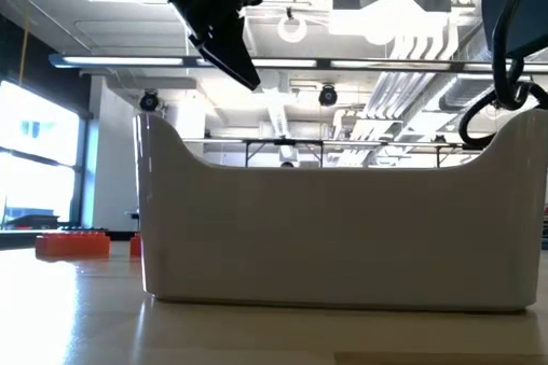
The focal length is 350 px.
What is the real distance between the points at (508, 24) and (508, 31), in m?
0.005
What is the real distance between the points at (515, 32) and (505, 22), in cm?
1.1
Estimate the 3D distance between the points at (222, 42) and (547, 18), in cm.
33.2
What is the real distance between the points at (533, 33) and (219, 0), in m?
0.29
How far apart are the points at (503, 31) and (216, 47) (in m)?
0.30
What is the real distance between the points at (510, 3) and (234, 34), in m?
0.30
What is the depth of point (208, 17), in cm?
36.2
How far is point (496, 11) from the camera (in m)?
0.24
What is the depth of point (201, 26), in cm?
36.2
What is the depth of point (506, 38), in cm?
23.3
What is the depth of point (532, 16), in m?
0.22
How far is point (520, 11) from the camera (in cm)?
22.3
